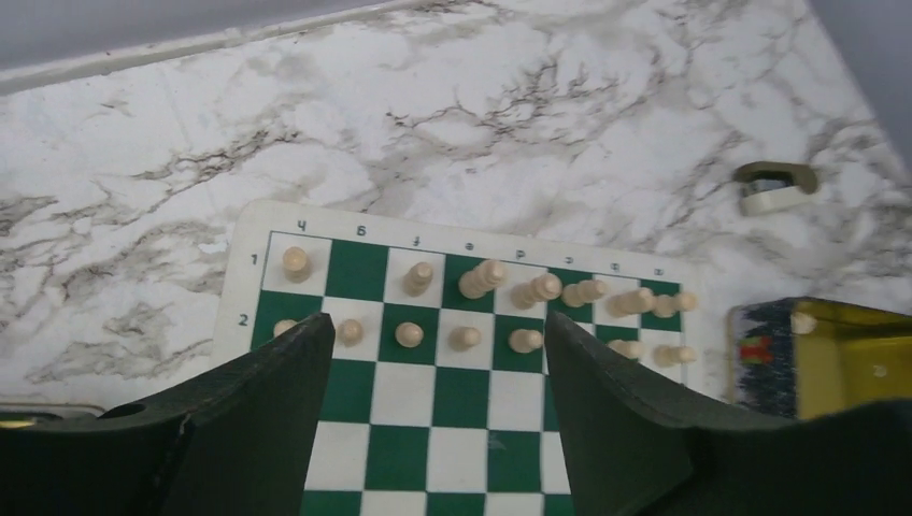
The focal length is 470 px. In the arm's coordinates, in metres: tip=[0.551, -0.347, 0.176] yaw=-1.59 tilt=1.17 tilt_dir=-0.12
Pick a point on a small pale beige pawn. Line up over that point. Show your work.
Small pale beige pawn: at (485, 276)
Where the gripper would land: (389, 360)
Offset right in the picture ≈ 0.048 m
Offset up in the picture ≈ 0.044 m
Picture right, in the arm's axes = (cos(yaw), sin(yaw)) = (cos(-1.59), sin(-1.59)) = (-0.019, -1.000)
Picture up, in the arm's axes = (-sin(yaw), cos(yaw)) = (1.000, -0.019)
Move = offset right · picture right + offset up · picture up = 0.048 · (-0.019, -1.000) + 0.044 · (1.000, -0.019) = (0.043, -0.049) m
Goal = tip + move = (0.551, -0.347) + (0.043, -0.049) = (0.594, -0.396) m
Distance to move = √(0.043² + (-0.049)²) = 0.065 m
Lined up to begin with (within 0.02 m)? 0.065 ≥ 0.02, so no
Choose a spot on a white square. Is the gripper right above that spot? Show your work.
White square: at (337, 468)
Where the gripper would land: (389, 360)
Offset right in the picture ≈ -0.028 m
Offset up in the picture ≈ -0.062 m
Picture right, in the arm's axes = (cos(yaw), sin(yaw)) = (cos(-1.59), sin(-1.59)) = (-0.019, -1.000)
Picture up, in the arm's axes = (-sin(yaw), cos(yaw)) = (1.000, -0.019)
Move = offset right · picture right + offset up · picture up = -0.028 · (-0.019, -1.000) + (-0.062) · (1.000, -0.019) = (-0.061, 0.029) m
Goal = tip + move = (0.551, -0.347) + (-0.061, 0.029) = (0.490, -0.318) m
Distance to move = √((-0.061)² + 0.029²) = 0.068 m
Lined up (within 0.02 m)? 0.068 ≥ 0.02, so no
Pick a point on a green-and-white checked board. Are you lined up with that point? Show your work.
Green-and-white checked board: at (438, 441)
Where the gripper would land: (389, 360)
Offset right in the picture ≈ 0.032 m
Offset up in the picture ≈ -0.048 m
Picture right, in the arm's axes = (cos(yaw), sin(yaw)) = (cos(-1.59), sin(-1.59)) = (-0.019, -1.000)
Picture up, in the arm's axes = (-sin(yaw), cos(yaw)) = (1.000, -0.019)
Move = offset right · picture right + offset up · picture up = 0.032 · (-0.019, -1.000) + (-0.048) · (1.000, -0.019) = (-0.049, -0.031) m
Goal = tip + move = (0.551, -0.347) + (-0.049, -0.031) = (0.502, -0.378) m
Distance to move = √((-0.049)² + (-0.031)²) = 0.058 m
Lined up (within 0.02 m)? 0.058 ≥ 0.02, so no
